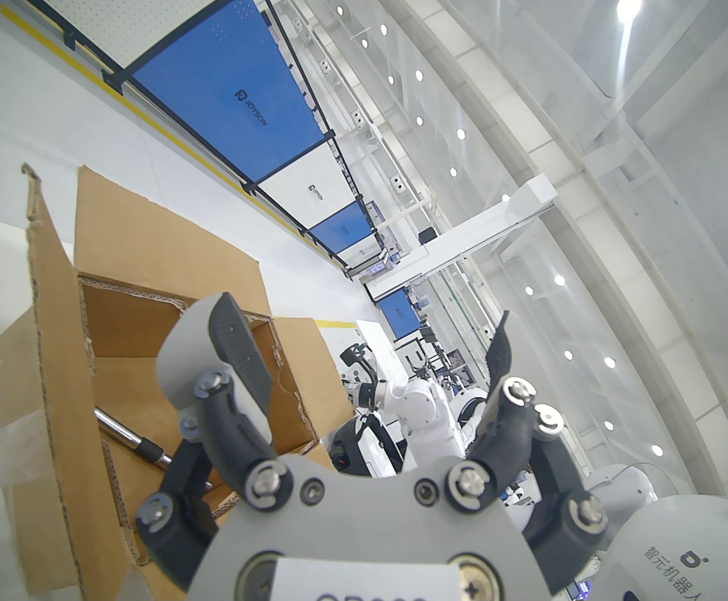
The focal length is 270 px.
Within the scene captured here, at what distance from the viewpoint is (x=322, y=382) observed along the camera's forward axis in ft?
1.806

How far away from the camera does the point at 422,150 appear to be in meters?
7.316

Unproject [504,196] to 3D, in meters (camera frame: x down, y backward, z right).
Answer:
(-2.231, -5.700, 2.863)

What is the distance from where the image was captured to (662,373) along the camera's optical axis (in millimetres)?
4554

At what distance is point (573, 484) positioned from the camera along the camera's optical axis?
6.9cm

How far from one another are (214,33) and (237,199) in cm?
120.1

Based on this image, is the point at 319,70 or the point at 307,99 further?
the point at 319,70

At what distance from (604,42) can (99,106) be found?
19.095 ft

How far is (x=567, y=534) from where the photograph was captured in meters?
0.059

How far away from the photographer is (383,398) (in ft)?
1.944

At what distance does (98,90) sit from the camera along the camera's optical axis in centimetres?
138.8

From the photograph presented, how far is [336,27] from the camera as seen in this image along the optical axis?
6940mm

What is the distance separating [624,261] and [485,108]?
12.743 feet

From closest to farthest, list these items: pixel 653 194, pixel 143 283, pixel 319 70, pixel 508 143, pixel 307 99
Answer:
pixel 143 283 → pixel 307 99 → pixel 653 194 → pixel 508 143 → pixel 319 70

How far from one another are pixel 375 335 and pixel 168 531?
2.017 meters

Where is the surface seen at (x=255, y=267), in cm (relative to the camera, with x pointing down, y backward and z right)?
(-6.5, -52.3, -22.1)

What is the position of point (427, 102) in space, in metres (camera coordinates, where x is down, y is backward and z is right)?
(-4.761, -6.358, 1.387)

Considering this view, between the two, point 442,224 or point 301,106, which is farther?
point 442,224

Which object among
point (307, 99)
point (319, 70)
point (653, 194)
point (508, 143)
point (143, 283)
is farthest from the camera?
point (319, 70)

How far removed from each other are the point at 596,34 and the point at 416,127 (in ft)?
14.732

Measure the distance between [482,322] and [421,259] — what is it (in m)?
2.831

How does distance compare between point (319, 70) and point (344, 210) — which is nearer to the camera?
point (344, 210)

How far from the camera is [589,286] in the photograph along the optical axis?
5243 millimetres
